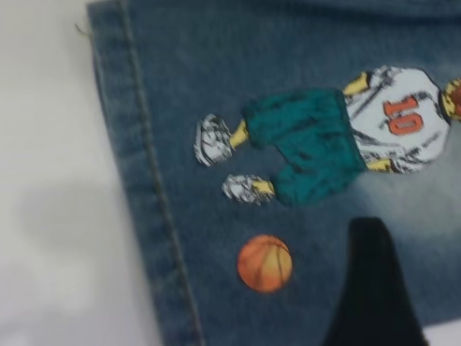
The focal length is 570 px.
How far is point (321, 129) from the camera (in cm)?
27.9
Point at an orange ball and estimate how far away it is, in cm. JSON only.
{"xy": [265, 263], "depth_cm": 26.2}
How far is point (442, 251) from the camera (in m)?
0.282
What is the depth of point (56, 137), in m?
0.258
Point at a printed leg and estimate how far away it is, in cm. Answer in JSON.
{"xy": [348, 130], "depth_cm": 28.2}
